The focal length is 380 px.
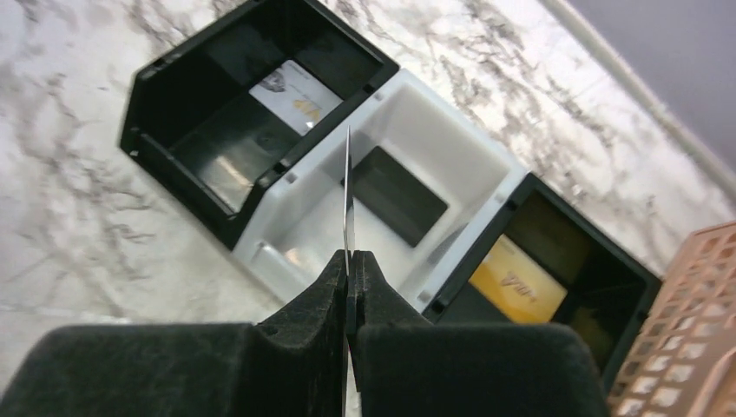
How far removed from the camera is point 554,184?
36.4 cm

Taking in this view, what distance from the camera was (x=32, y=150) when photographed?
29.7cm

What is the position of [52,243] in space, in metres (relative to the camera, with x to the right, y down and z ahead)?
(-0.237, 0.024, 0.277)

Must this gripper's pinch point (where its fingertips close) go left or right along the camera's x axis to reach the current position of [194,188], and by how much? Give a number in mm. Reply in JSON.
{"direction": "left", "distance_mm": 117}

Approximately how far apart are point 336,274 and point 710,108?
494 mm

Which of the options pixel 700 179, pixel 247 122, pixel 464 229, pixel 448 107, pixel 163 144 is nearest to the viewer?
pixel 464 229

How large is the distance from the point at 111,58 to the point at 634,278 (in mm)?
463

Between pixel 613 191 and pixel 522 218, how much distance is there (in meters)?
0.147

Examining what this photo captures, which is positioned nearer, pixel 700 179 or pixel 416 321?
pixel 416 321

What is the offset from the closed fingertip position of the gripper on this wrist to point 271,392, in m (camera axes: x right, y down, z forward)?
(-0.005, 0.003, -0.106)

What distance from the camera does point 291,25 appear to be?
0.322 metres

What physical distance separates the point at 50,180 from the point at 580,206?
459 millimetres

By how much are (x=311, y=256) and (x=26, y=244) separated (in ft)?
0.683

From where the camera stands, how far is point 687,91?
41.2 cm

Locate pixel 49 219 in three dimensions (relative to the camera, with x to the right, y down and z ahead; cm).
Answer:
(-24.4, 0.6, 28.2)

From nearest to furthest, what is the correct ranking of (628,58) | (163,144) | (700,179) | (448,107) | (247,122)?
1. (448,107)
2. (163,144)
3. (247,122)
4. (700,179)
5. (628,58)

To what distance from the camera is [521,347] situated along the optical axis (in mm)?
33

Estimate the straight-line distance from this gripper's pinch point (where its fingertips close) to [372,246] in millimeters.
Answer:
165

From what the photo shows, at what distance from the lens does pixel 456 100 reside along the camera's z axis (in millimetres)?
379

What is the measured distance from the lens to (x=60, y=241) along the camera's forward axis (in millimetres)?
278

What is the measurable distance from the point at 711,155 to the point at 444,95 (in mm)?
308

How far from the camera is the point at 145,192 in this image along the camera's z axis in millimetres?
300

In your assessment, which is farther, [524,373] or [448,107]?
[448,107]

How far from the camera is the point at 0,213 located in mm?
278

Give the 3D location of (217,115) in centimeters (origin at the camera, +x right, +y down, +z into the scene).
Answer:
(-13.5, -8.3, 32.9)

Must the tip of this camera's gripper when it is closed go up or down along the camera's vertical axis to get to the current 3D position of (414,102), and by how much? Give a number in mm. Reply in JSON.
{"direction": "up", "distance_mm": 102}

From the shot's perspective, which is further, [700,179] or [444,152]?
[700,179]
